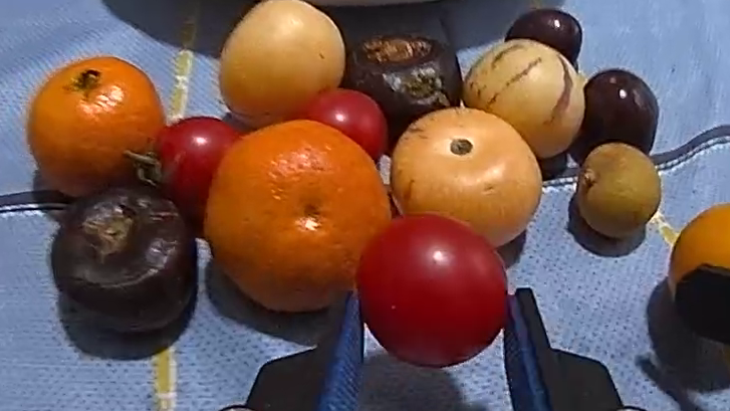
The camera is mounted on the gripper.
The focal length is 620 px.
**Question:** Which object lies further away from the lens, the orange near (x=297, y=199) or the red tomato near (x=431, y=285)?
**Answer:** The orange.

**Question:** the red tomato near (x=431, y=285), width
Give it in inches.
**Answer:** About 1.1 in.

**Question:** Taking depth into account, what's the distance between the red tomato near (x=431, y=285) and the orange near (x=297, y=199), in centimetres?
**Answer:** About 4.3 cm.

